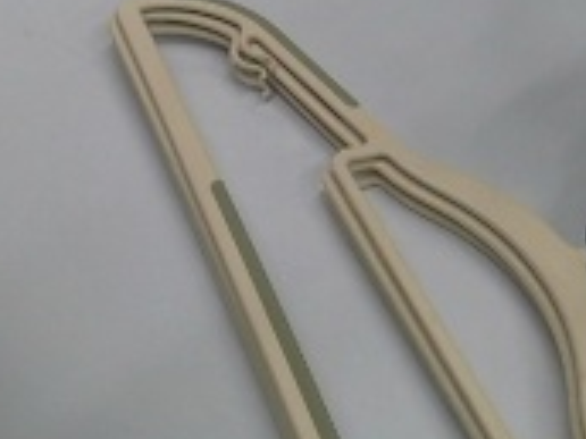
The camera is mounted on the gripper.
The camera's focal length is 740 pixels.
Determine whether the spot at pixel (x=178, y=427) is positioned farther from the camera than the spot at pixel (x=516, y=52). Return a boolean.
false
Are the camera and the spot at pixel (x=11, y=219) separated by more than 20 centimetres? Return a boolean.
true
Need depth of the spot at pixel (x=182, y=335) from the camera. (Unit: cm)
26.4 centimetres
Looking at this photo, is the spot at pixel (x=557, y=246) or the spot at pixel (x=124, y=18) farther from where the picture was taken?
the spot at pixel (x=124, y=18)
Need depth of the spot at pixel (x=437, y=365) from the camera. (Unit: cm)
26.6 centimetres
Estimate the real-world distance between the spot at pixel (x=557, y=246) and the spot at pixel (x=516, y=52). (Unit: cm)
13.9 centimetres
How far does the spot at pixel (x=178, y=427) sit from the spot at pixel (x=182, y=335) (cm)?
3.5 centimetres
